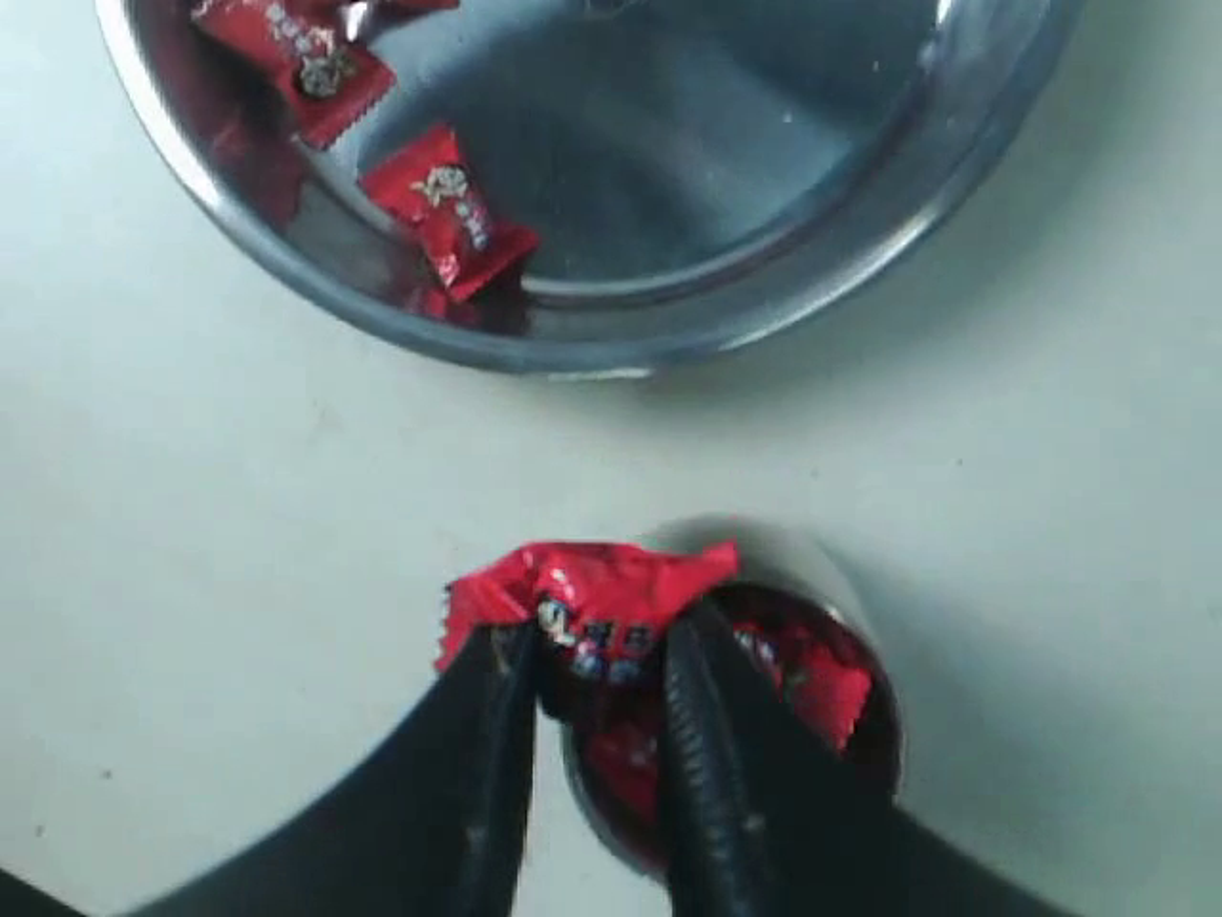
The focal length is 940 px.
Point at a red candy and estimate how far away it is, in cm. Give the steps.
Position in the image: (426, 186)
Endpoints: (401, 151), (498, 274)
Size in the image = sqrt((498 - 401)**2 + (274 - 151)**2) = 157 px
Physical size ~ 4.2 cm
Distance = focal length * physical size / size in the image = 940 * 4.2 / 157 = 25.1 cm
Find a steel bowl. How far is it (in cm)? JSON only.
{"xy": [718, 163], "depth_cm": 25.0}
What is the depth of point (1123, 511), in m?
0.241
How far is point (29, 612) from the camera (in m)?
0.272
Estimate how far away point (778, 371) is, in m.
0.246
